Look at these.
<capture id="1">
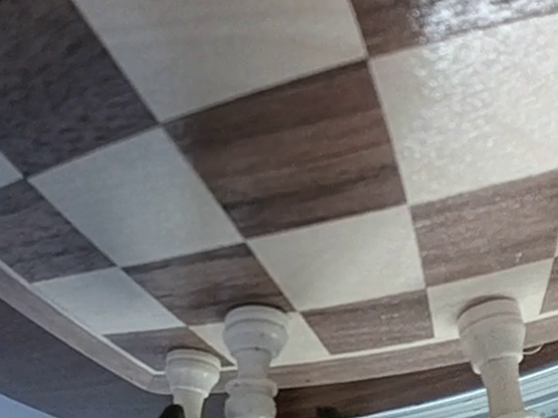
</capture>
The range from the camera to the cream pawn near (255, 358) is 10 cm.
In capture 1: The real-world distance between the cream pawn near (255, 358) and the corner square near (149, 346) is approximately 4 cm.
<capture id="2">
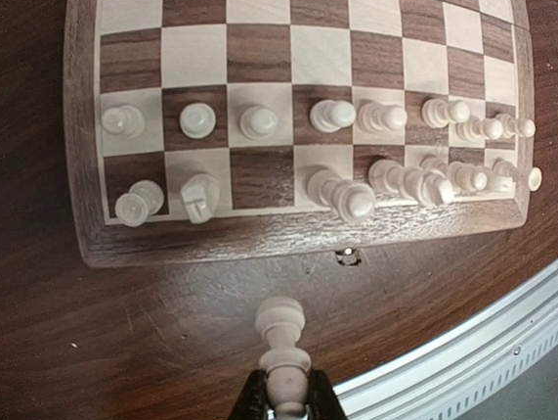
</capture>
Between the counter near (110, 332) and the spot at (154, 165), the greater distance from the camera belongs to the counter near (110, 332).
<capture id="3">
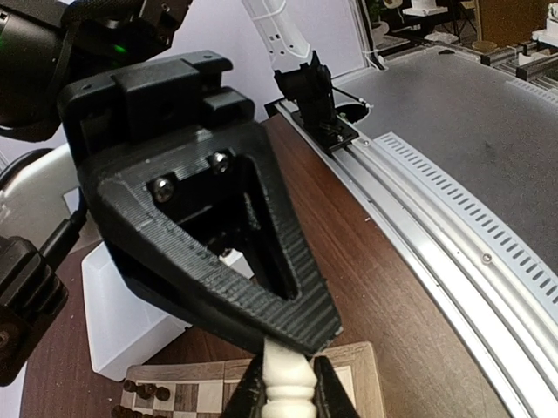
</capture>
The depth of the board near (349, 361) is 23 cm.
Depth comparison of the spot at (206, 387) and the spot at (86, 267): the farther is the spot at (86, 267).
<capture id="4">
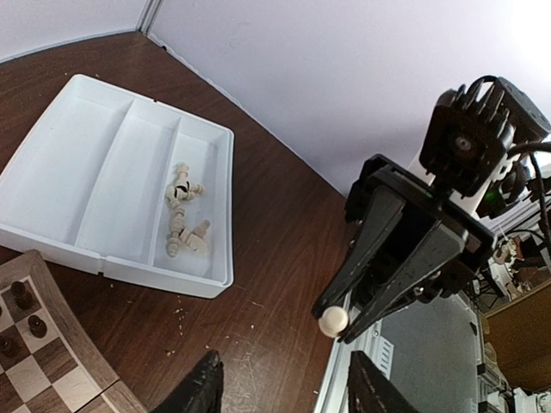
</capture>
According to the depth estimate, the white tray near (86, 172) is 30 cm from the camera.
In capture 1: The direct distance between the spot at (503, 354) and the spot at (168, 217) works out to 8 cm.
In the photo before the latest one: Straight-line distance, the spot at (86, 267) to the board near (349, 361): 48 cm.
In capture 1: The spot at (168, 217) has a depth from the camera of 8 cm.
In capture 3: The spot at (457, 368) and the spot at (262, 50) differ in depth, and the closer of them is the spot at (457, 368).
